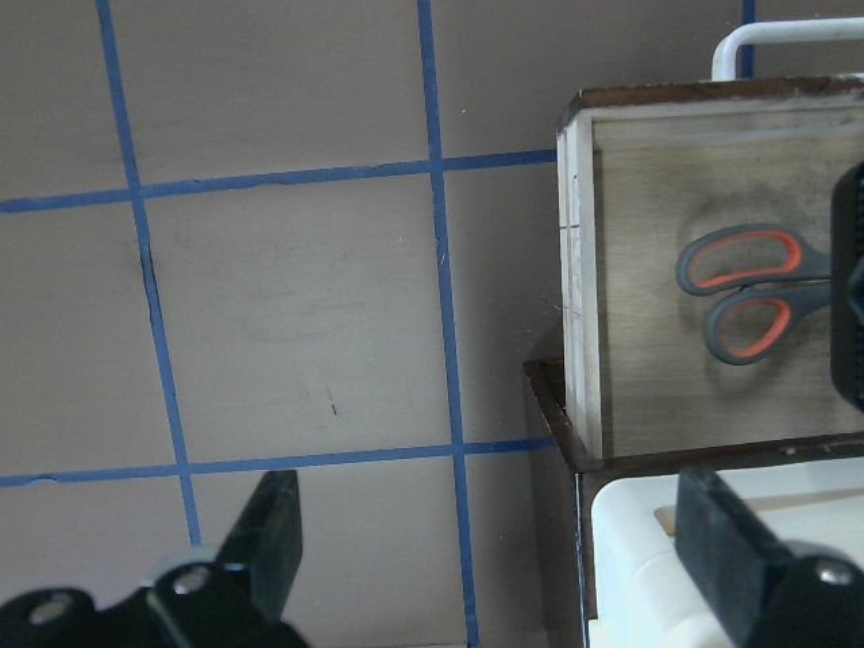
1. How far up or down in the gripper frame must the TCP shift to be aligned with the white bar handle, in cm?
15.7cm up.
2. How far up or down in the gripper frame must the TCP shift to be aligned with the scissors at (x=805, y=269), in cm?
2.5cm up.
3. In the left-right direction, how far is the scissors from the fingers, in cm?
20.1cm right.
